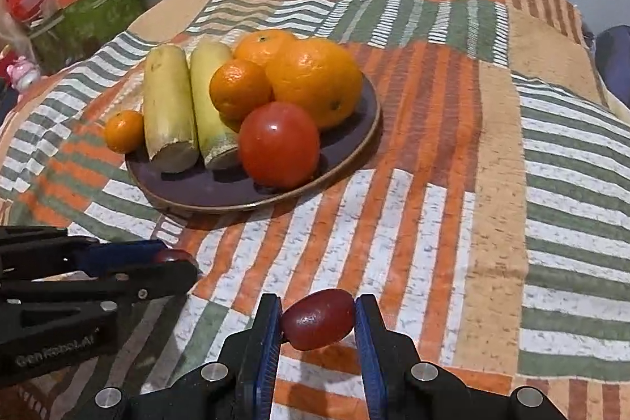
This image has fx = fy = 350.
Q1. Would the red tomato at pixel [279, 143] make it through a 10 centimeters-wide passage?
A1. Yep

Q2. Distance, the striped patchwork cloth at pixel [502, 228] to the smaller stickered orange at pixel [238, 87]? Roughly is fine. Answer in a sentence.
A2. The smaller stickered orange at pixel [238, 87] lies at a distance from the striped patchwork cloth at pixel [502, 228] of about 17 centimeters.

